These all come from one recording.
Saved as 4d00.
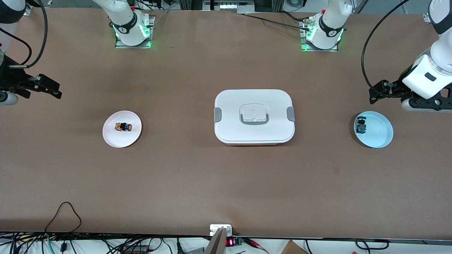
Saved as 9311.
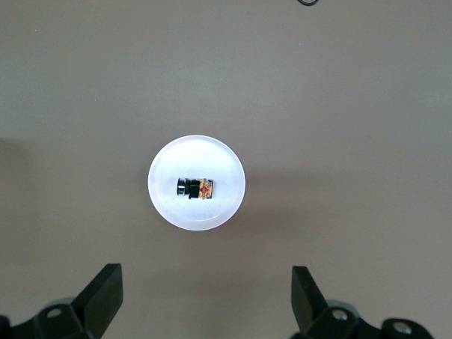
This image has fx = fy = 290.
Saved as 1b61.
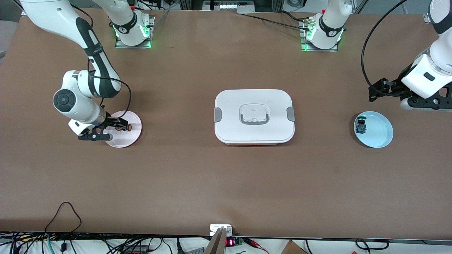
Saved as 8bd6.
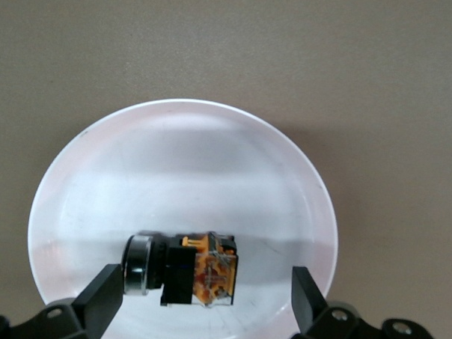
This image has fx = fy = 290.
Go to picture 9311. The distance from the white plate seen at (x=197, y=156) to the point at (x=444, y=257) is 55 centimeters.
